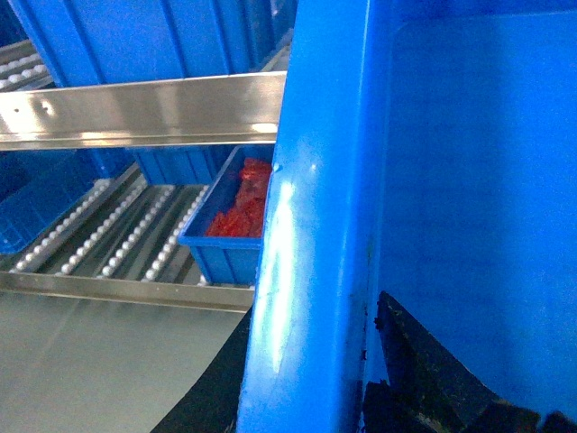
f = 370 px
the point at (123, 59) vs the point at (520, 392) farther: The point at (123, 59)
depth to the point at (253, 230): 967 mm
the point at (285, 151) depth (from camera): 70 mm
the point at (489, 409) camera distance: 56 mm
viewer distance to the point at (429, 223): 224 mm
line length the point at (123, 59) to the point at (489, 409): 591 mm
3D dist the point at (253, 230) to the point at (285, 151): 904 mm
